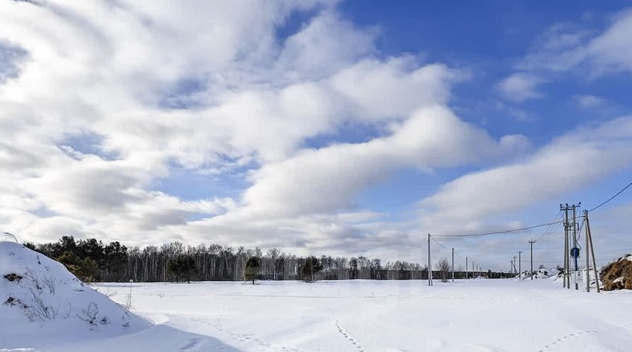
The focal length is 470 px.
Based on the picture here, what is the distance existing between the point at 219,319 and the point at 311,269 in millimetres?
50988

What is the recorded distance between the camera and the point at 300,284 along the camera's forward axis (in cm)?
4917

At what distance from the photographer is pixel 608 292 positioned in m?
28.2

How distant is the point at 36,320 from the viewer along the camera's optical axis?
1049 centimetres

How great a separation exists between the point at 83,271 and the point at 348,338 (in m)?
39.0

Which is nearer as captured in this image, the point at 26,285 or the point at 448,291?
the point at 26,285

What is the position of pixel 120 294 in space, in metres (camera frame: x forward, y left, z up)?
(29.54, 12.24, -7.47)

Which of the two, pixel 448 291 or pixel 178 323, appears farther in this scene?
pixel 448 291

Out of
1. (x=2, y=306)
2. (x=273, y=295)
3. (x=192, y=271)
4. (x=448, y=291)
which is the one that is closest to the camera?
(x=2, y=306)

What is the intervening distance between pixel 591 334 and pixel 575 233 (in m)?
33.4

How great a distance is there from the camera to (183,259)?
2267 inches

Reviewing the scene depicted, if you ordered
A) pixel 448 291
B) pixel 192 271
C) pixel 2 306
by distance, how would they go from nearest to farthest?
pixel 2 306 < pixel 448 291 < pixel 192 271

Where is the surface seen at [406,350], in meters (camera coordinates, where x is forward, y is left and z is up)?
(8.57, -1.68, -3.25)

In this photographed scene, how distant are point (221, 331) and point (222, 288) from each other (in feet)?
88.1

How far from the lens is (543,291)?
32.4 metres

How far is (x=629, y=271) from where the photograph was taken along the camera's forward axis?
103 feet

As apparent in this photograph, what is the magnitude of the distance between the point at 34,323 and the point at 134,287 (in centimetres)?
3359

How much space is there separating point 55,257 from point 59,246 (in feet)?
26.4

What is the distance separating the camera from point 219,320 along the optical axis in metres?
13.2

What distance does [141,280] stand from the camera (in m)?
77.1

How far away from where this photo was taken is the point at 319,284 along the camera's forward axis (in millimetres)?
48333

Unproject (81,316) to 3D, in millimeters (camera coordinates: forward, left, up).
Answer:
(11128, 5538, -3330)
